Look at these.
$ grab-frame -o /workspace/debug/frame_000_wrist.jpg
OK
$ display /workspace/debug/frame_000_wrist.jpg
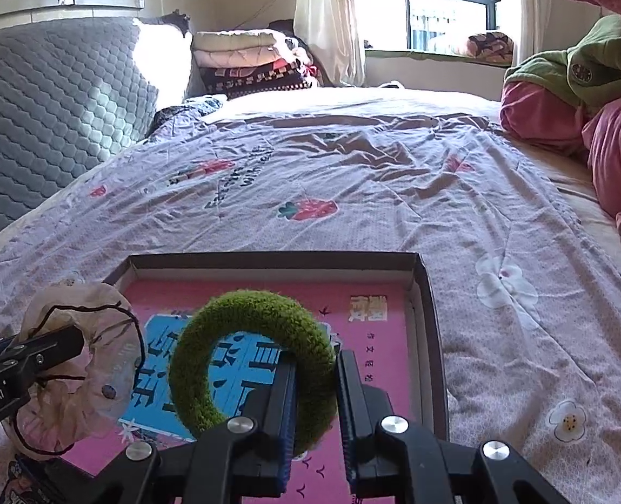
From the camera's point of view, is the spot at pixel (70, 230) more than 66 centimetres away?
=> no
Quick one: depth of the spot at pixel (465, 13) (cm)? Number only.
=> 245.4
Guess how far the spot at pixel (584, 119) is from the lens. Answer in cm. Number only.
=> 52.1
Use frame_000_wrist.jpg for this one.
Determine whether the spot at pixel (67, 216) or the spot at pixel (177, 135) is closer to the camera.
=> spot at pixel (67, 216)
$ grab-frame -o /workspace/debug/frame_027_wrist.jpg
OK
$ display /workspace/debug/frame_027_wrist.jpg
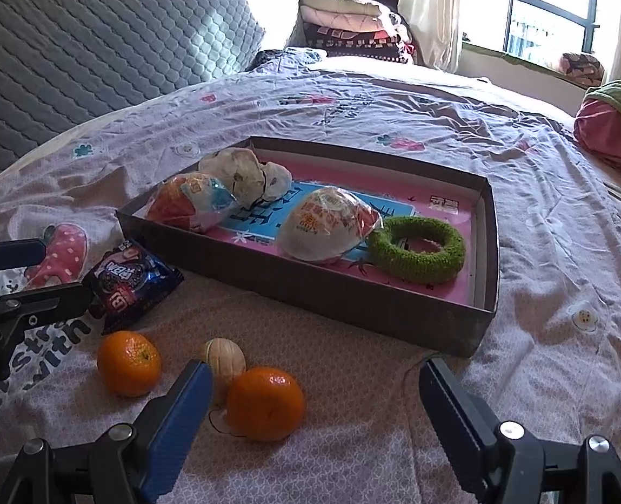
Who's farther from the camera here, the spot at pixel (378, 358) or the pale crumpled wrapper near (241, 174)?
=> pale crumpled wrapper near (241, 174)
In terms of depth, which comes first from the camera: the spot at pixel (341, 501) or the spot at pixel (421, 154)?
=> spot at pixel (341, 501)
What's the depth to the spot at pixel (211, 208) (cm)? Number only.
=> 25.7
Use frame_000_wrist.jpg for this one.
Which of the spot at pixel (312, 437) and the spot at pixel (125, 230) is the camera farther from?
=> spot at pixel (125, 230)
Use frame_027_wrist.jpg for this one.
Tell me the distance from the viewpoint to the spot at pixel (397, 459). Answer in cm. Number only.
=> 13.2
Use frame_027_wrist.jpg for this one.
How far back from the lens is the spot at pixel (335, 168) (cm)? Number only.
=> 38.9
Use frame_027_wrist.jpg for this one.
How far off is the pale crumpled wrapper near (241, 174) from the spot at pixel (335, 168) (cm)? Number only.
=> 14.8
